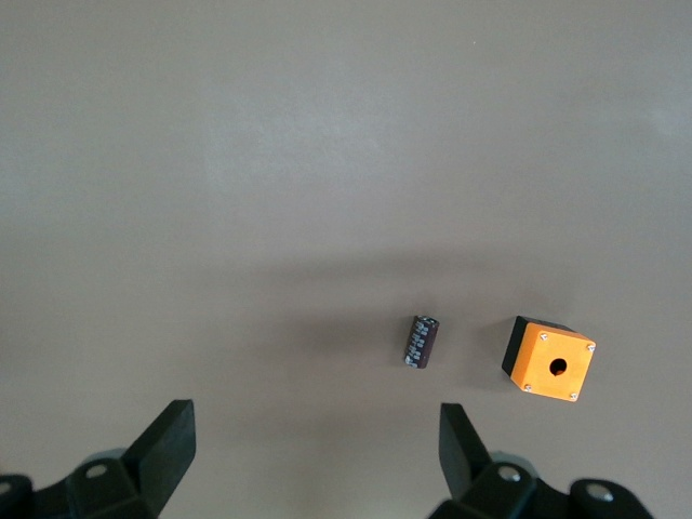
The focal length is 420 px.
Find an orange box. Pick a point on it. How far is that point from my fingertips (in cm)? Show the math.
Where the fingertips would meet: pixel (321, 413), depth ≈ 16.4 cm
Orange box: pixel (548, 361), depth ≈ 48.5 cm
Forward = object depth - fingertip depth = 48.5 - 16.4 = 32.1 cm
Right of the fingertips ≈ 24.4 cm
Down from the fingertips ≈ 5.7 cm
Total distance = sqrt(forward^2 + right^2 + down^2) = sqrt(32.1^2 + 24.4^2 + 5.7^2) = 40.7 cm
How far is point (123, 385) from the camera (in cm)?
54.5
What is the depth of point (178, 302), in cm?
52.8
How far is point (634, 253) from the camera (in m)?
0.53
